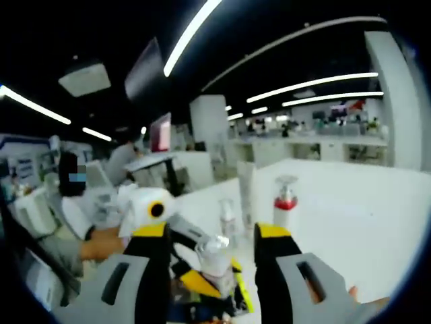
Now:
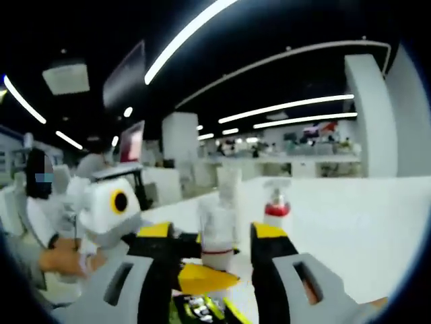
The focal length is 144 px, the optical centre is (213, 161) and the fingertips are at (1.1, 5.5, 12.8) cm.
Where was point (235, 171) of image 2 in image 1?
[251, 164]
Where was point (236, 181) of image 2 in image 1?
[251, 173]
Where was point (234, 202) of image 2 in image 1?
[249, 192]
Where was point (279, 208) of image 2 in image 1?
[286, 202]
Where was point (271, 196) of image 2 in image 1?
[280, 191]
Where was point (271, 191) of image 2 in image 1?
[280, 186]
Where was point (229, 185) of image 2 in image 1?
[245, 176]
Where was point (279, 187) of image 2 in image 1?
[286, 184]
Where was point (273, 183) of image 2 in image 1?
[282, 180]
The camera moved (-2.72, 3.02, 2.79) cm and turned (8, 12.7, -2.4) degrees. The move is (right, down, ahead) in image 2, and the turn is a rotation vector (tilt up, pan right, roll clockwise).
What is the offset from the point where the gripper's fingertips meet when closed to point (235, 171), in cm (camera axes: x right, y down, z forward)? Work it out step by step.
Match in image 1: (251, 164)
Lens distortion: small
Without the rotation = (251, 164) rotated by (-8, -12.7, 2.4) degrees = (218, 185)
Disparity in x = 218 − 235 = -17 px
Pixels from centre = 218 − 213 = 5 px
Depth = (focal length × move right − pixels from centre × move ahead) ÷ disparity = (144 × (-2.72) − 5 × 2.79) ÷ (-17) = (-391.68 − 13.95) ÷ (-17) = -405.63 ÷ (-17) = 23.9 cm
Right of the camera ≈ 3.7 cm
Down from the camera ≈ 1.5 cm
Offset = (right, down, depth) − fingertips = (3.7, 1.5, 23.9) − (1.1, 5.5, 12.8) = (2.6, -4.0, 11.1) cm
Between the fingers? no
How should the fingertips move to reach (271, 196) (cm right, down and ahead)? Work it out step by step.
Match in image 1: (280, 191)
Lens distortion: too large to triangulate
Depth ≈ 19.3 cm
Right of the camera ≈ 8.5 cm
Down from the camera ≈ 5.1 cm
Offset = (right, down, depth) − fingertips = (8.5, 5.1, 19.3) − (1.1, 5.5, 12.8) = (7.4, -0.4, 6.5) cm
Between the fingers? no
